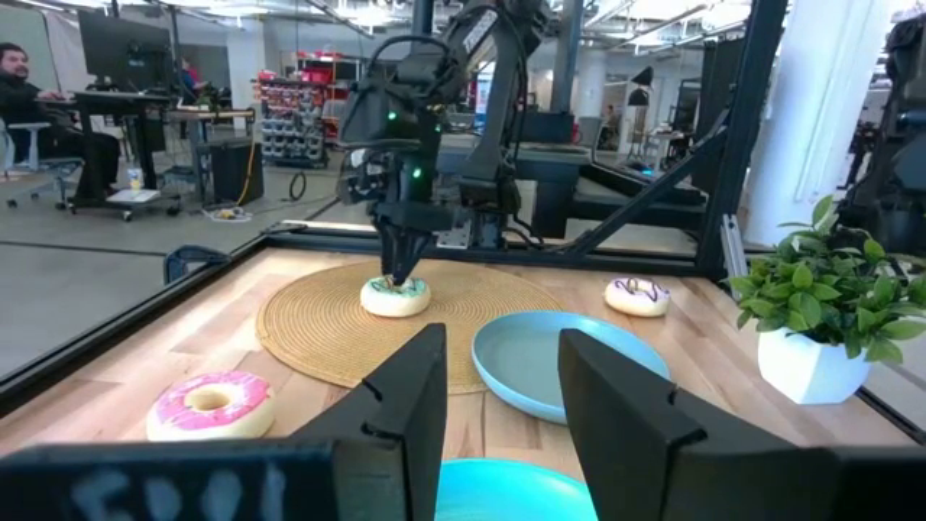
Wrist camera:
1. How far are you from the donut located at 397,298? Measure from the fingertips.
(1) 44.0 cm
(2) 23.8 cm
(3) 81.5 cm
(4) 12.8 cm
1
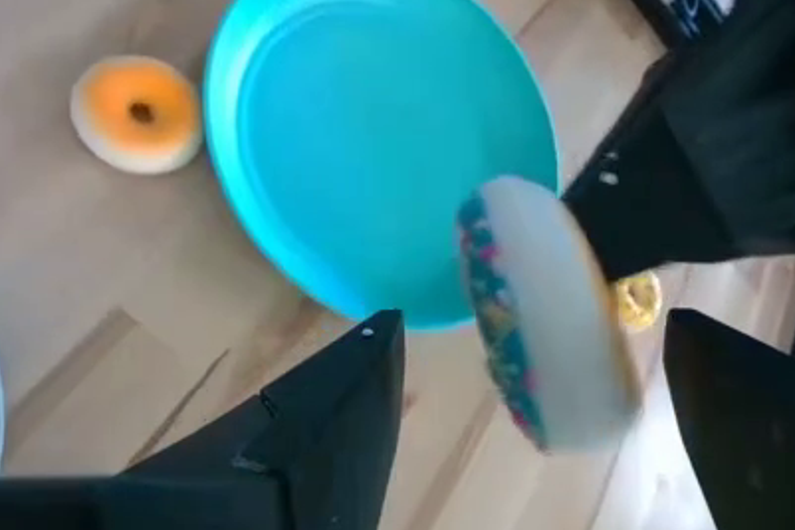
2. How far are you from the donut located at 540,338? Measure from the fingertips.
1.7 cm
